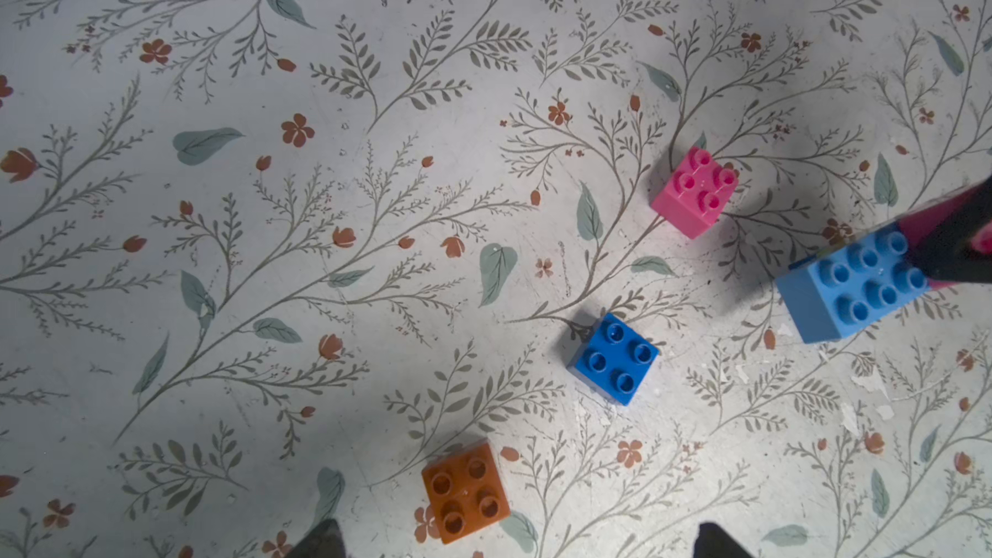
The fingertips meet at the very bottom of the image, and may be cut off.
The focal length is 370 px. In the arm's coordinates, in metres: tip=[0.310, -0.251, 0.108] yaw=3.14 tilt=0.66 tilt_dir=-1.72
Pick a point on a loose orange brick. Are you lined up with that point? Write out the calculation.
Loose orange brick: pixel (465, 493)
Spot straight below the gripper: (509, 475)
Gap right in the picture ≈ -0.021 m
Gap up in the picture ≈ -0.003 m
Picture right, in the arm's axes = (cos(yaw), sin(yaw)) = (cos(3.14), sin(3.14)) = (-1.000, 0.002)
Picture up, in the arm's axes = (-sin(yaw), cos(yaw)) = (-0.002, -1.000)
Move = gap right × picture right + gap up × picture up = -0.021 × (-1.000, 0.002) + (-0.003) × (-0.002, -1.000) = (0.021, 0.003) m
Target = tip + move = (0.310, -0.251) + (0.021, 0.003) = (0.331, -0.248) m
Distance to move = √(0.021² + 0.003²) = 0.021 m
Lined up (within 0.02 m)? 0.021 ≥ 0.02, so no
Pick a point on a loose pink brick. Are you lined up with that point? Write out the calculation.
Loose pink brick: pixel (694, 191)
Spot straight below the gripper: (509, 475)
Gap right in the picture ≈ 0.096 m
Gap up in the picture ≈ 0.136 m
Picture right, in the arm's axes = (cos(yaw), sin(yaw)) = (cos(3.14), sin(3.14)) = (-1.000, 0.002)
Picture up, in the arm's axes = (-sin(yaw), cos(yaw)) = (-0.002, -1.000)
Move = gap right × picture right + gap up × picture up = 0.096 × (-1.000, 0.002) + 0.136 × (-0.002, -1.000) = (-0.096, -0.136) m
Target = tip + move = (0.310, -0.251) + (-0.096, -0.136) = (0.214, -0.387) m
Distance to move = √((-0.096)² + (-0.136)²) = 0.166 m
Lined up (within 0.02 m)? 0.166 ≥ 0.02, so no
